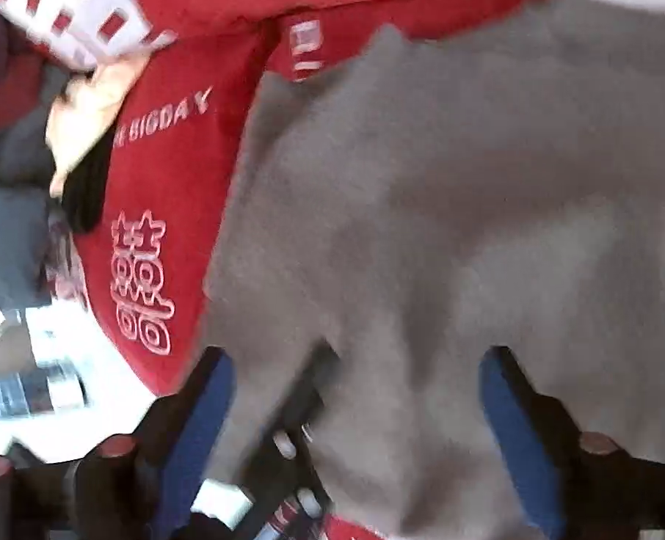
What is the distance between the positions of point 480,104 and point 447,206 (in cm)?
5.0

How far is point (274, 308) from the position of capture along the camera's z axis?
0.866 ft

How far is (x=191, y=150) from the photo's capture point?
1.401ft

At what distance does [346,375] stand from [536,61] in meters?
0.182

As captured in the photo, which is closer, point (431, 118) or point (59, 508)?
point (59, 508)

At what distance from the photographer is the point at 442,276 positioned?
20.5 centimetres

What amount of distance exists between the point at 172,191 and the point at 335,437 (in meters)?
0.320

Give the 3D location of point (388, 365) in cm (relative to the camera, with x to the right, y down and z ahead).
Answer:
(2.8, 4.8, 22.2)

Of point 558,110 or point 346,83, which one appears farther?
point 346,83

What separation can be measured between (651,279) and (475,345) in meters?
0.083

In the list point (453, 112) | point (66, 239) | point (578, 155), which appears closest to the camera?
point (578, 155)

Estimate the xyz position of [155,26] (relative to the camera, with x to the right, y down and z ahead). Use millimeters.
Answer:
(-168, -222, 353)

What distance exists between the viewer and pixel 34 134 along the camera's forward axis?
60.5 cm

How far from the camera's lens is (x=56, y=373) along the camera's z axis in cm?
260.5

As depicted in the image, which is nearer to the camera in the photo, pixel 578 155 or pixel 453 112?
pixel 578 155

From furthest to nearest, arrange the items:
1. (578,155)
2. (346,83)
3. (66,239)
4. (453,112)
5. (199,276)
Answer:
(66,239)
(199,276)
(346,83)
(453,112)
(578,155)

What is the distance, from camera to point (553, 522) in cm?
6.3

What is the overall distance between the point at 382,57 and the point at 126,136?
1.391 ft

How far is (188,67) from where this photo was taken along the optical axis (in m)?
0.426

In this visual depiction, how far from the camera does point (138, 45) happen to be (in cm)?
41.8

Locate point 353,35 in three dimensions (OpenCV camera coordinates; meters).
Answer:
(0.012, -0.145, 0.253)

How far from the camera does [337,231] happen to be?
24.3 cm

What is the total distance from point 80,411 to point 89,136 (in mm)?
2739
